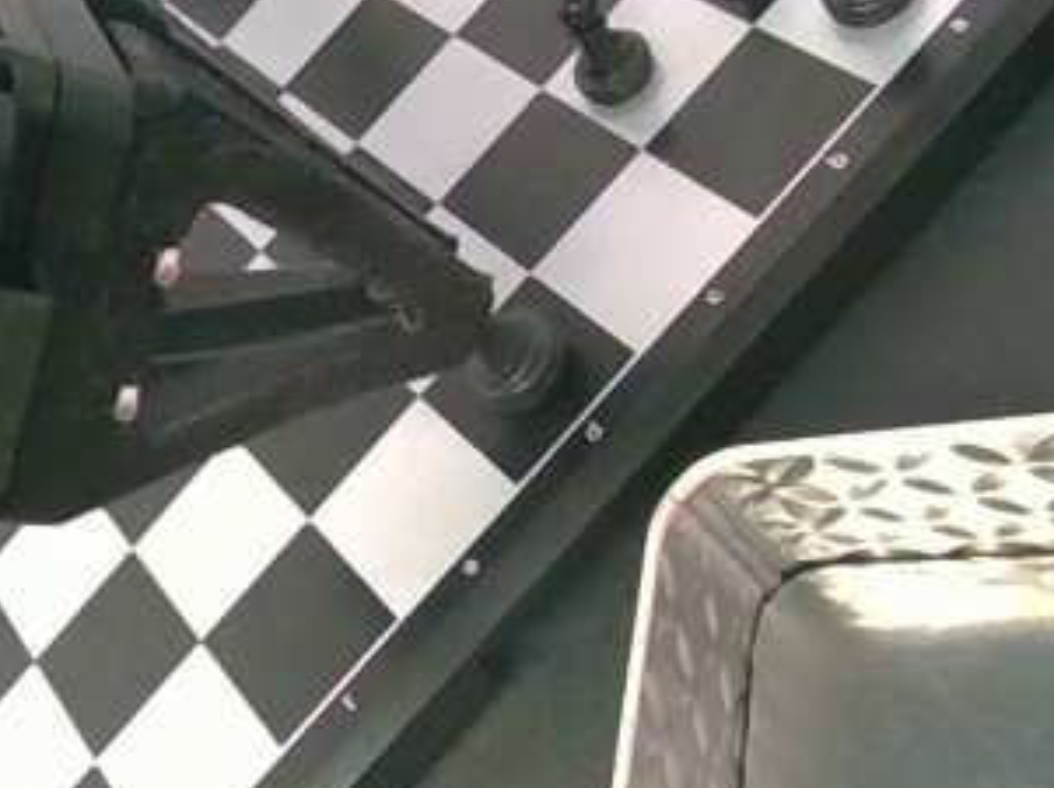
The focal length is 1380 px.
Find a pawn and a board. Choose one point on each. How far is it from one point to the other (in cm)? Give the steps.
Pawn: pixel (614, 68), depth ≈ 26.2 cm
Board: pixel (155, 705), depth ≈ 26.3 cm
Offset in the image plane ≈ 15.0 cm
Depth offset = 26.3 - 26.2 = 0.1 cm
Straight-line distance = √(offset in the image plane² + depth offset²) = √(15.0² + 0.1²) = 15.0 cm
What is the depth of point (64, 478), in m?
0.181
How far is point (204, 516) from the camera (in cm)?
27.7
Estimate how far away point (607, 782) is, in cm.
23.1
